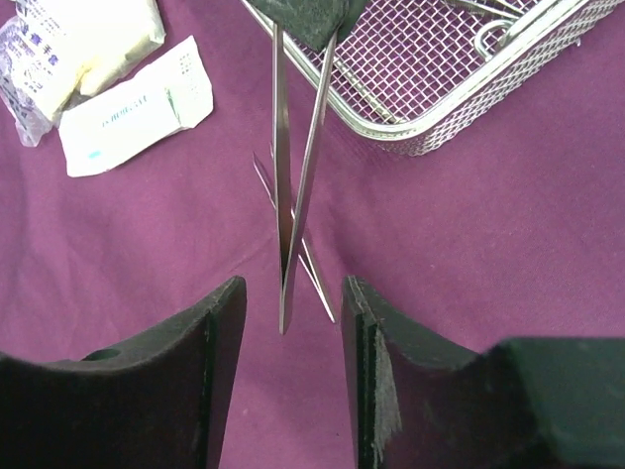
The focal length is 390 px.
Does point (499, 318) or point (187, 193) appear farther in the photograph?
point (187, 193)

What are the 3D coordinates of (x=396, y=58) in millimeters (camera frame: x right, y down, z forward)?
(48, -100, 222)

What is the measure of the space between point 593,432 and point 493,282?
185 millimetres

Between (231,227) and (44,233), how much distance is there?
0.529 ft

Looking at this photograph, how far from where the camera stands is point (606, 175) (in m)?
0.189

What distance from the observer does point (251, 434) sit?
23.1 cm

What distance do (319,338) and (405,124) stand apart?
129mm

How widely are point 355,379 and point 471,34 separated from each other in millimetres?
197

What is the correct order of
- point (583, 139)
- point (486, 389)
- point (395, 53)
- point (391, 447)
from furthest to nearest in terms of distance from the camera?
point (395, 53), point (583, 139), point (391, 447), point (486, 389)

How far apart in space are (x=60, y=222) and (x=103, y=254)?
0.159 ft

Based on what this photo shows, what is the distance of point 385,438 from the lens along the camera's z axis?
0.248 ft

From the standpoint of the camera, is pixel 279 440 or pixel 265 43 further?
pixel 265 43

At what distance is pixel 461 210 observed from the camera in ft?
0.680

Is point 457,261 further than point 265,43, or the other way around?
point 265,43

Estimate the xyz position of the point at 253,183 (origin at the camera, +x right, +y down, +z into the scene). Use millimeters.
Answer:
(-37, -32, 246)

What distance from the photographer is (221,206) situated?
252 millimetres

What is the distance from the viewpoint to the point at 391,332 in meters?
0.087

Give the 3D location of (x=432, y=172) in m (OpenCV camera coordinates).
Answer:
(0.066, -0.034, 0.213)

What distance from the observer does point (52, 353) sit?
0.935ft

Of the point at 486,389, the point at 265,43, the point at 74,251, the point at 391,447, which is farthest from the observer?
the point at 74,251

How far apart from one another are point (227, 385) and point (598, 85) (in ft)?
0.723

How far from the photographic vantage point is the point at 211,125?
25.9 centimetres

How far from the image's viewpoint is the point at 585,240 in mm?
189
